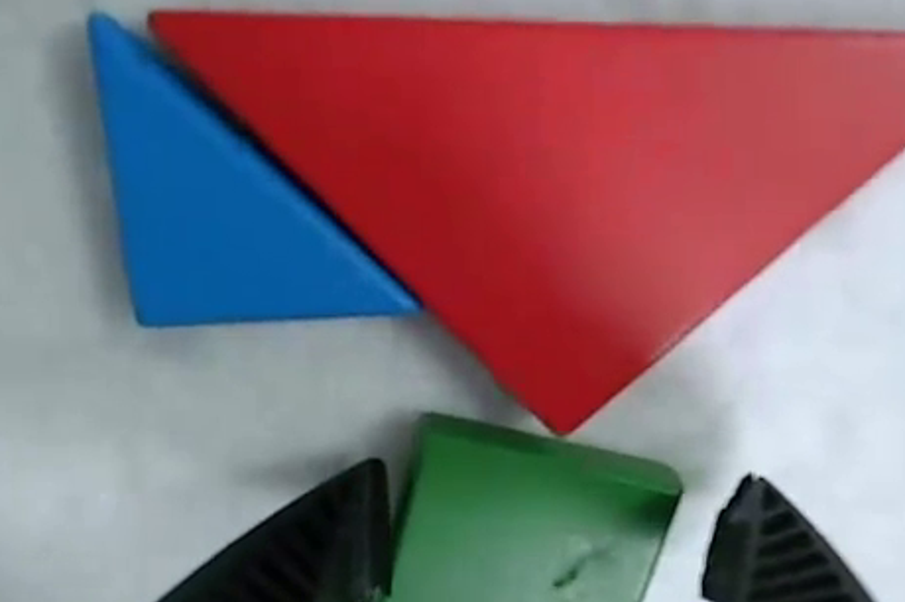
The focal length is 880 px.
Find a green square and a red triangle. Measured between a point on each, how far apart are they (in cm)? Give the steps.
Green square: pixel (520, 587), depth ~ 12.0 cm
Red triangle: pixel (589, 185), depth ~ 10.4 cm
Offset across the image ~ 5.1 cm
Depth offset = 12.0 - 10.4 = 1.6 cm
Straight-line distance = sqrt(offset across the image**2 + depth offset**2) = sqrt(5.1**2 + 1.6**2) = 5.3 cm
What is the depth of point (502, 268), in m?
0.11
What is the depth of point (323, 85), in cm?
9.9
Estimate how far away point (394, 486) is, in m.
0.12
